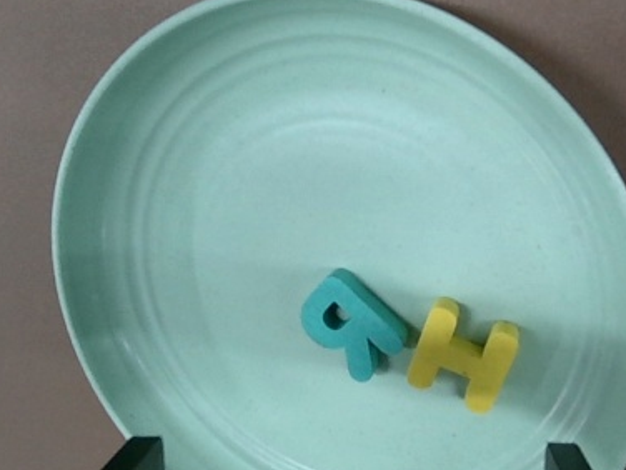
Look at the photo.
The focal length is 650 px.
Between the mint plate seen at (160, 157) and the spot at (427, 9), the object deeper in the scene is the mint plate seen at (160, 157).
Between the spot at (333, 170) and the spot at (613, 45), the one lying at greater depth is the spot at (333, 170).
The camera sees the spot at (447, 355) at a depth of 20.3 cm.
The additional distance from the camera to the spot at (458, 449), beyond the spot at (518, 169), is 4.0 cm.
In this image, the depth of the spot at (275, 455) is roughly 25.5 cm.
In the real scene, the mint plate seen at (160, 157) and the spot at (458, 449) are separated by 14.5 cm, point to point.
